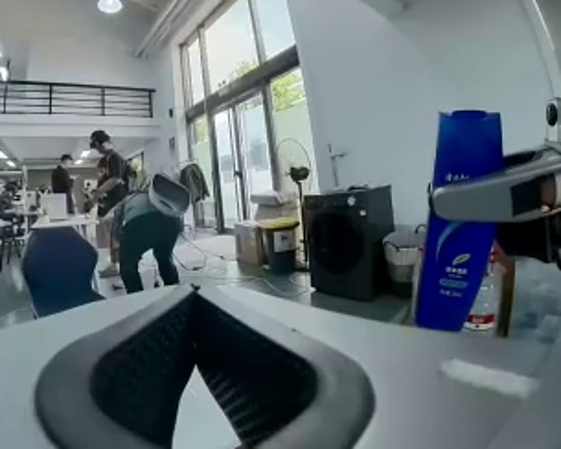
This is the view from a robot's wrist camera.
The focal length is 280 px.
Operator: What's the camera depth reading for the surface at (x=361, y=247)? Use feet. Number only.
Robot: 7.2
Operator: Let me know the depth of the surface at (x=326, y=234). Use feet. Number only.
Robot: 7.8
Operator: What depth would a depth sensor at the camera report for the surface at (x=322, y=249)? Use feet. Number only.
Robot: 8.0
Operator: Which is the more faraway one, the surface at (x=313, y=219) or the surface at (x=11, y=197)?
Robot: surface at (x=11, y=197)
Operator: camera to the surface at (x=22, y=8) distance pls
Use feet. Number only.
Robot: 10.1
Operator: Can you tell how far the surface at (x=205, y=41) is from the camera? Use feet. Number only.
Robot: 15.1
